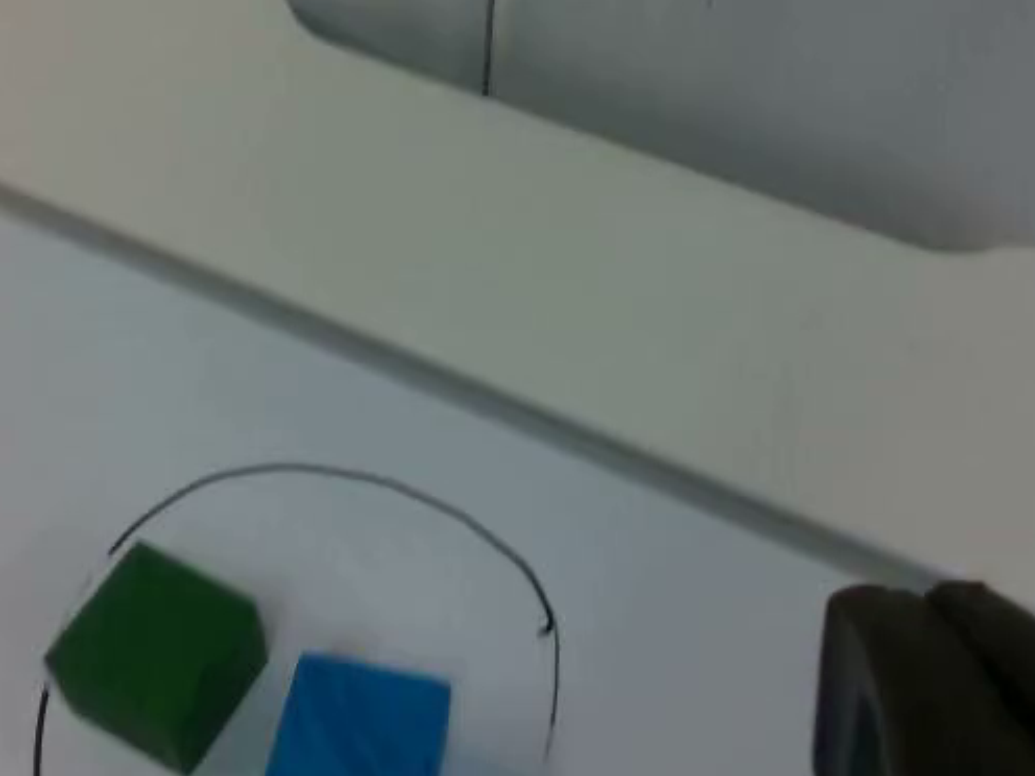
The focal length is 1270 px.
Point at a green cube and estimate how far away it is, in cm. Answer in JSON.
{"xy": [155, 656], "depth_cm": 40.7}
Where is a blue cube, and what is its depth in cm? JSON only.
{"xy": [359, 731], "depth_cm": 38.9}
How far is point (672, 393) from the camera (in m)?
0.542
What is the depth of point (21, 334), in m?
0.546
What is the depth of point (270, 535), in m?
0.490
